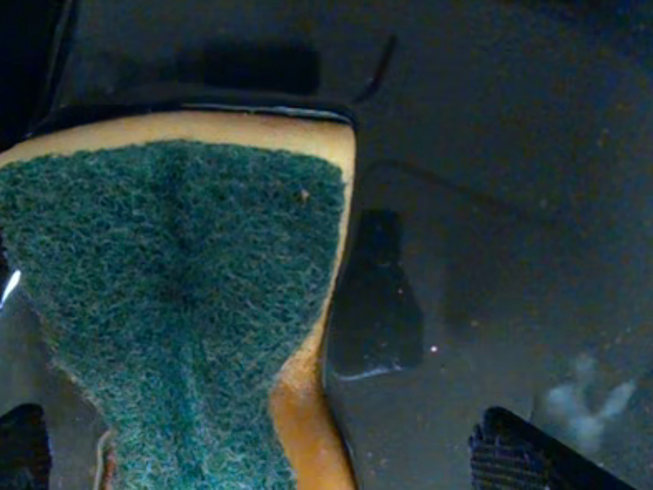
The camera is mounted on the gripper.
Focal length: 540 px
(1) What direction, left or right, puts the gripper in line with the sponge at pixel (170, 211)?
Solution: It's left for the sponge at pixel (170, 211).
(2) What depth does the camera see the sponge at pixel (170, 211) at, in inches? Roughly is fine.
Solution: Looks like 3in.
